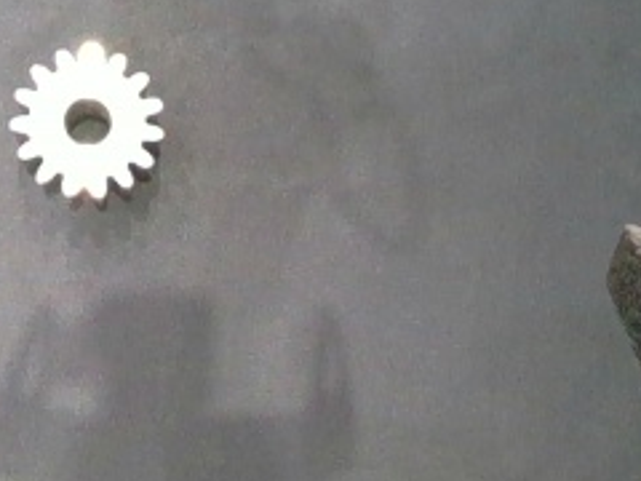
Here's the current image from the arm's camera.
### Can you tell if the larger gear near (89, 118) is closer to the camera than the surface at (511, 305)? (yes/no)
yes

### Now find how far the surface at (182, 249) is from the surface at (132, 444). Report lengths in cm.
7.4 centimetres

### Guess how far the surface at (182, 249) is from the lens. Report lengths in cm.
31.4 centimetres

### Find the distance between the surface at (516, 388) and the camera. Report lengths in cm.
34.4 centimetres

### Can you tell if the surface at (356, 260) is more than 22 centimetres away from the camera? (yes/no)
yes

